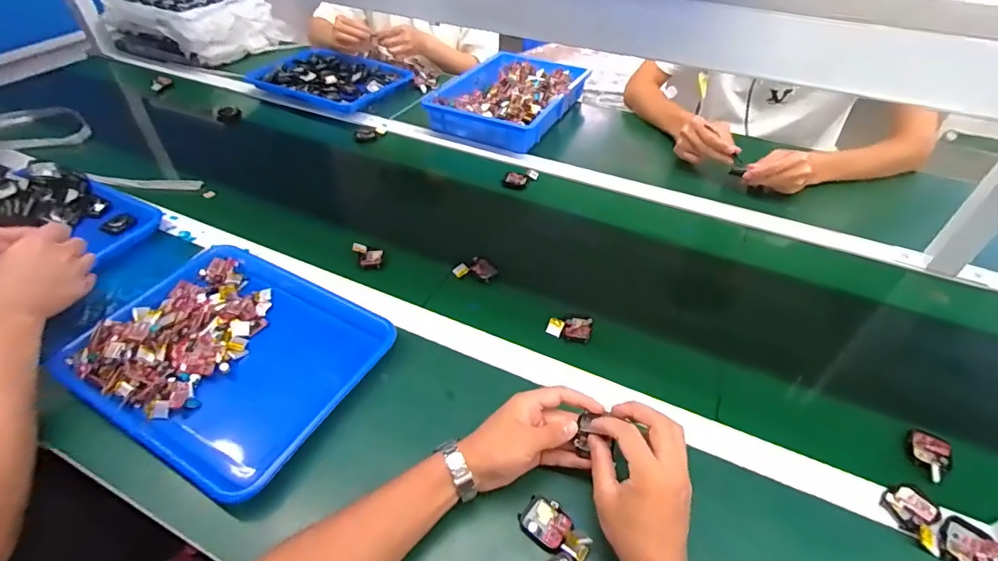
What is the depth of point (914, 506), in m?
0.459
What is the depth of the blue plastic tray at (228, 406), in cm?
59.7
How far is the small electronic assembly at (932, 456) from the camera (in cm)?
50.9
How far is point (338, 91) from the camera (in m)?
1.122
